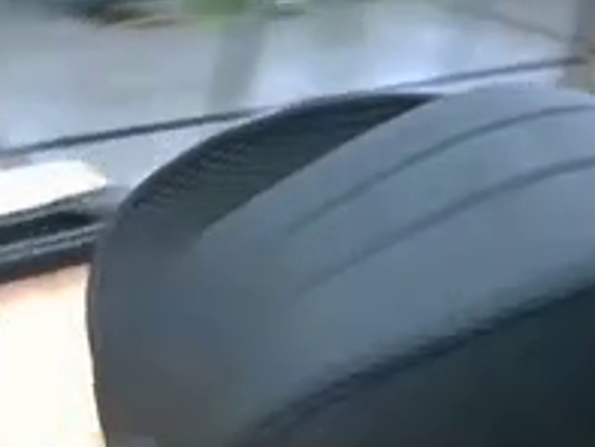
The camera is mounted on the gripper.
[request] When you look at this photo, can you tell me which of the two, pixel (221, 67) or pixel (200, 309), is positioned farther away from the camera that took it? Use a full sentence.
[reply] Ranking pixel (221, 67) and pixel (200, 309) by depth, the farther comes out as pixel (221, 67).
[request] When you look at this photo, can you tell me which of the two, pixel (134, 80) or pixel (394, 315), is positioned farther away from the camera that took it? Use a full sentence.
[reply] Ranking pixel (134, 80) and pixel (394, 315) by depth, the farther comes out as pixel (134, 80).
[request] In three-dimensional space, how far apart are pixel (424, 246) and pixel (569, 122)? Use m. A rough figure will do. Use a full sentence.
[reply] The straight-line distance between pixel (424, 246) and pixel (569, 122) is 0.03 meters.
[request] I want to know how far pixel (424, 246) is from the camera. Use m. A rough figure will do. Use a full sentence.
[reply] Relative to the camera, pixel (424, 246) sits at a depth of 0.10 meters.
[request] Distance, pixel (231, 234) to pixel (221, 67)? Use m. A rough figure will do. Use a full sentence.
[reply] The Euclidean distance from pixel (231, 234) to pixel (221, 67) measures 4.01 meters.
